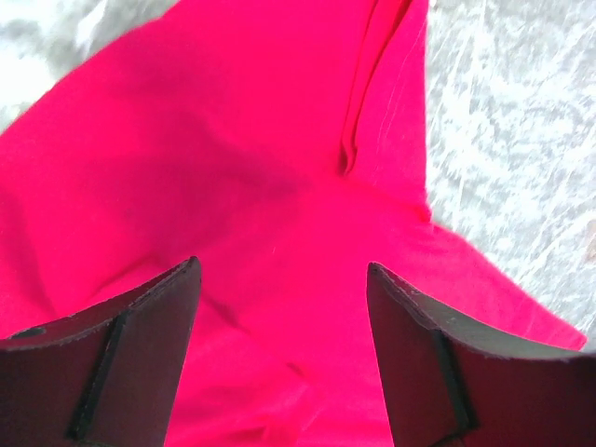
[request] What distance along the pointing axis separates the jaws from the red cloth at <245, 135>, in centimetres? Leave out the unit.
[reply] 8
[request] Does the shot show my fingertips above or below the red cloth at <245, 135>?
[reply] Below.
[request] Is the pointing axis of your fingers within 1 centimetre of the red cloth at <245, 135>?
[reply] No.
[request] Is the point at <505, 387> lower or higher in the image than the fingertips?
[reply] Lower.
